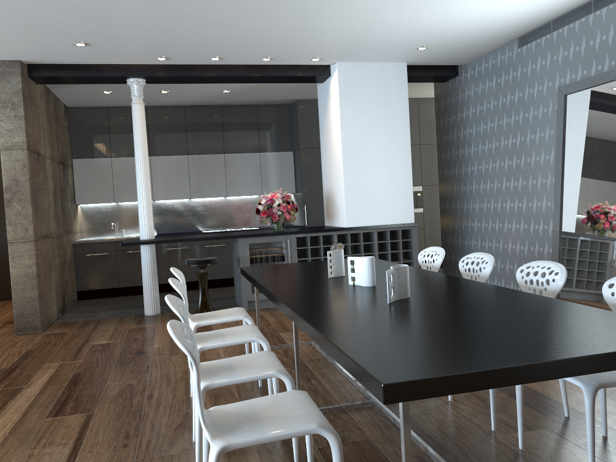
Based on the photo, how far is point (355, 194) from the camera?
6.89 meters

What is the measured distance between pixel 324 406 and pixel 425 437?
729 millimetres

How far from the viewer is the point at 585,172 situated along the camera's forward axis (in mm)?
5186

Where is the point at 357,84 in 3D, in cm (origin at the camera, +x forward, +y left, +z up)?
(685, -62, 184)

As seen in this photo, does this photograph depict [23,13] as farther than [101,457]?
Yes

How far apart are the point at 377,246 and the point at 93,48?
4.16 meters

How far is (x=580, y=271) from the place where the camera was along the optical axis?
5224mm

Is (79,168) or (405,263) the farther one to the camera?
(79,168)

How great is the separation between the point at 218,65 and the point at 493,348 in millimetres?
5736

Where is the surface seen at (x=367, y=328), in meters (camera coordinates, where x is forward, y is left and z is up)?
(2.20, -0.24, -0.39)

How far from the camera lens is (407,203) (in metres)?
7.06

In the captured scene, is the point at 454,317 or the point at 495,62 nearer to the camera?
the point at 454,317

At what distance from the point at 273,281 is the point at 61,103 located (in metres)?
5.98

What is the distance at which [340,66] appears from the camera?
679 centimetres

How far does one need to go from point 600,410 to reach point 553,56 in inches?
162

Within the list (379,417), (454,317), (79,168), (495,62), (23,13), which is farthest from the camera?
(79,168)

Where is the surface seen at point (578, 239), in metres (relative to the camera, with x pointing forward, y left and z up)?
(5.26, -2.60, -0.09)

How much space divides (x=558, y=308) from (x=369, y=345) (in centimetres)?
97

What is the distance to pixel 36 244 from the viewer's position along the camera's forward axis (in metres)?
6.09

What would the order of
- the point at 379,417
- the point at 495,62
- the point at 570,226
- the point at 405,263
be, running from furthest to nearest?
the point at 405,263, the point at 495,62, the point at 570,226, the point at 379,417

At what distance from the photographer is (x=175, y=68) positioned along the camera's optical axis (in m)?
6.59

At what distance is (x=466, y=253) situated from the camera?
25.0 ft

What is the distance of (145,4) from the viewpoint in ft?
14.9
